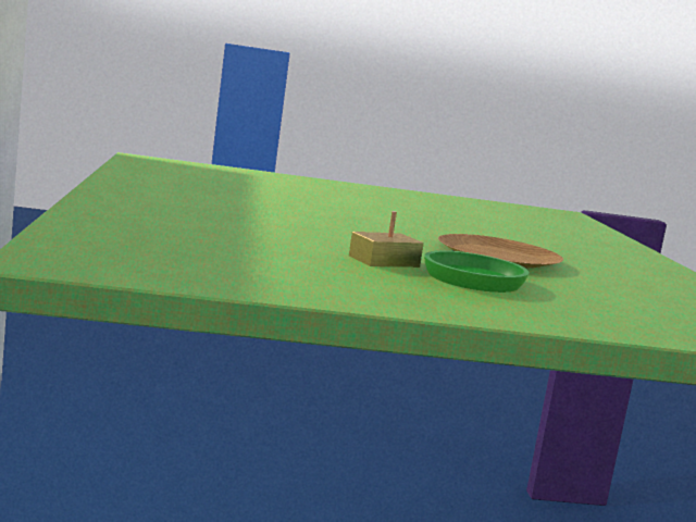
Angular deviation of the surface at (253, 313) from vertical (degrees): 0°
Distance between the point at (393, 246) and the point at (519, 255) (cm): 22.4cm
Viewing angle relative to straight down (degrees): 78°
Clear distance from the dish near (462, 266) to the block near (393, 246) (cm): 0.5cm
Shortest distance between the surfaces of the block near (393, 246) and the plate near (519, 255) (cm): 7.3cm
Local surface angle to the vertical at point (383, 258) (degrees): 0°
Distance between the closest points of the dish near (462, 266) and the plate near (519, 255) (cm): 2.4cm
